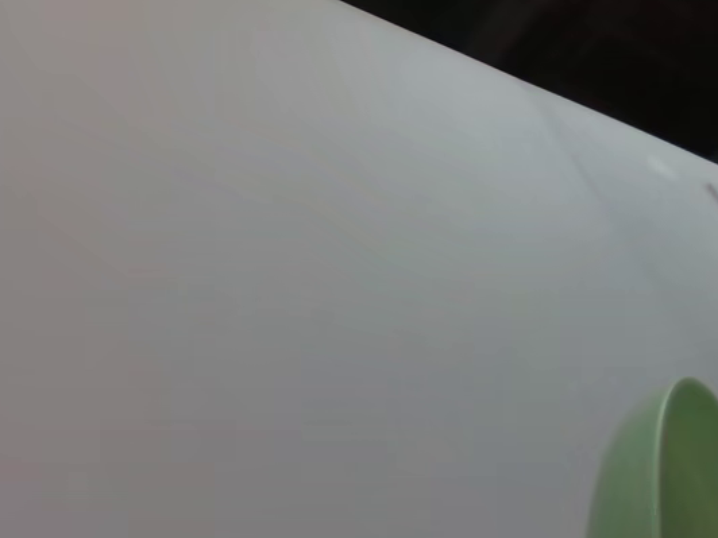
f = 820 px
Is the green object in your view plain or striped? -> Plain
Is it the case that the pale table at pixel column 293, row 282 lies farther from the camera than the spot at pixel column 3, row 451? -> yes
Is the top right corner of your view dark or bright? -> It is dark
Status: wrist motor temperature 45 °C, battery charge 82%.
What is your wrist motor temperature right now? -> My wrist motor temperature is 45 °C.
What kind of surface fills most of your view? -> A pale greyish-white surface
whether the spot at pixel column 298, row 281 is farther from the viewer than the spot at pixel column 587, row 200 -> no
